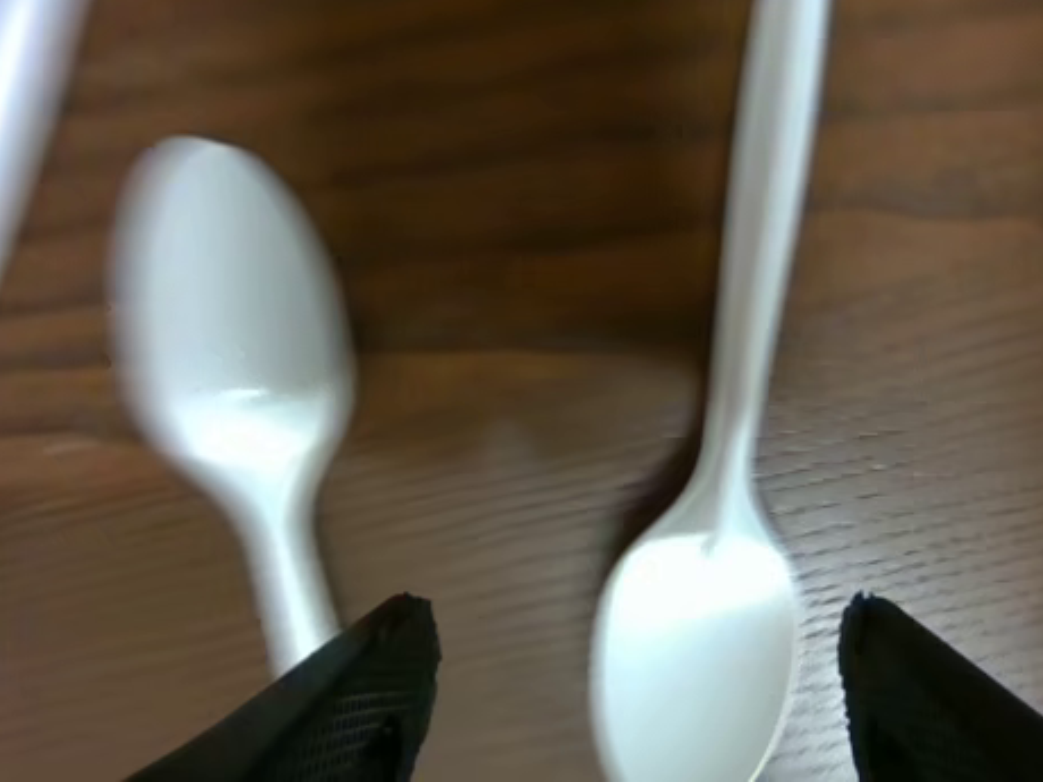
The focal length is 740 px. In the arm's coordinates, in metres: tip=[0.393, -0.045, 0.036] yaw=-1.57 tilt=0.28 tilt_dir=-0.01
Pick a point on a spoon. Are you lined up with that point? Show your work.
Spoon: at (232, 350)
Going straight down, the gripper lands at: (622, 508)
Offset right in the image ≈ -0.070 m
Offset up in the image ≈ 0.031 m
Image right, in the arm's axes = (cos(yaw), sin(yaw)) = (cos(-1.57), sin(-1.57)) = (0.001, -1.000)
Image up, in the arm's axes = (-sin(yaw), cos(yaw)) = (1.000, 0.001)
Move = offset right × image right + offset up × image up = -0.070 × (0.001, -1.000) + 0.031 × (1.000, 0.001) = (0.031, 0.070) m
New position = tip + move = (0.393, -0.045) + (0.031, 0.070) = (0.424, 0.025) m
Distance to move = √(0.031² + 0.070²) = 0.077 m
Lined up (within 0.02 m)? 0.077 ≥ 0.02, so no
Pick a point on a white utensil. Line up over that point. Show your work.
White utensil: at (12, 30)
Going straight down, the gripper lands at: (622, 508)
Offset right in the image ≈ -0.103 m
Offset up in the image ≈ 0.084 m
Image right, in the arm's axes = (cos(yaw), sin(yaw)) = (cos(-1.57), sin(-1.57)) = (0.001, -1.000)
Image up, in the arm's axes = (-sin(yaw), cos(yaw)) = (1.000, 0.001)
Move = offset right × image right + offset up × image up = -0.103 × (0.001, -1.000) + 0.084 × (1.000, 0.001) = (0.084, 0.103) m
New position = tip + move = (0.393, -0.045) + (0.084, 0.103) = (0.477, 0.058) m
Distance to move = √(0.084² + 0.103²) = 0.133 m
Already lined up (within 0.02 m)? 0.133 ≥ 0.02, so no
